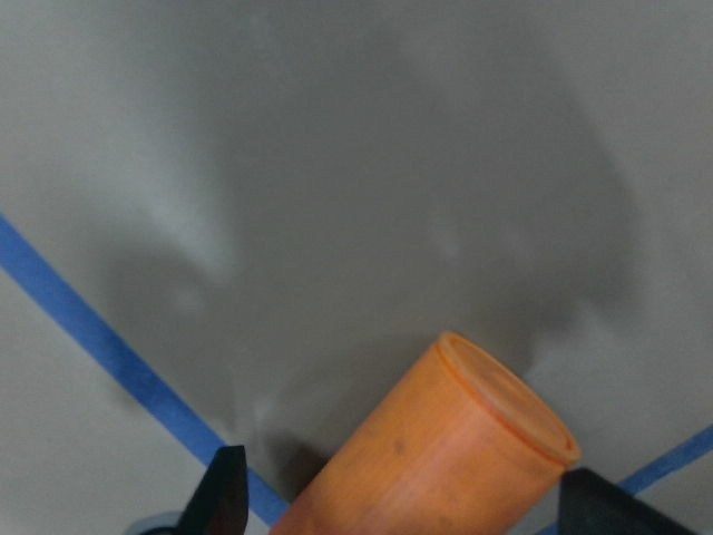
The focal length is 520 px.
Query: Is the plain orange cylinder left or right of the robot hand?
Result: right
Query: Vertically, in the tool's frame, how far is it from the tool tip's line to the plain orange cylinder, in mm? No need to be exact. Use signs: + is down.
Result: -22
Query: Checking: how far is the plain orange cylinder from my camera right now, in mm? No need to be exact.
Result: 116
